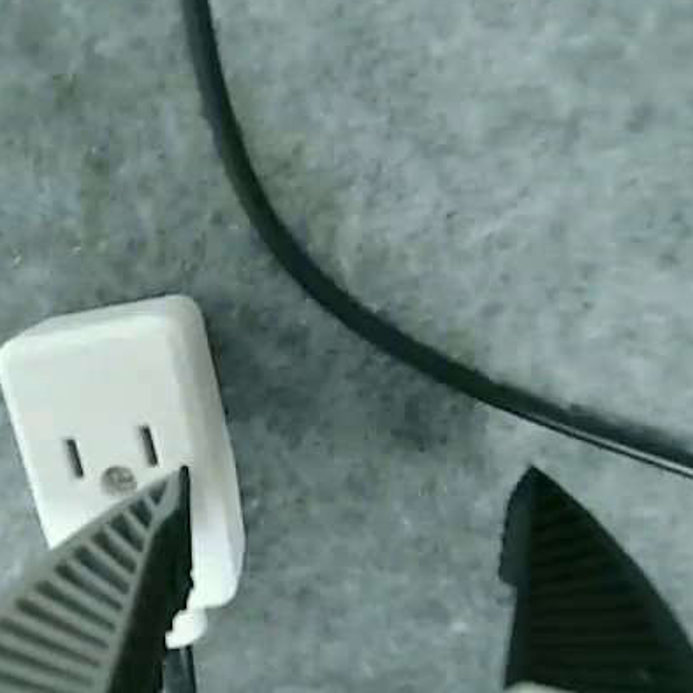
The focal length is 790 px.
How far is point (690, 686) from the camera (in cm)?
7.9
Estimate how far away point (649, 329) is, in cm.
12.7
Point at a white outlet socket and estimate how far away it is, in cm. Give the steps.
Pixel: (116, 426)
Edge pixels: (35, 500), (233, 456)
Size in pixels = sqrt((233 - 35)**2 + (500 - 456)**2) = 203 px
Physical size ~ 3.4 cm
Distance from the camera = focal length * physical size / size in pixels = 790 * 3.4 / 203 = 13.2 cm
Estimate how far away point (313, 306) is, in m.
0.13
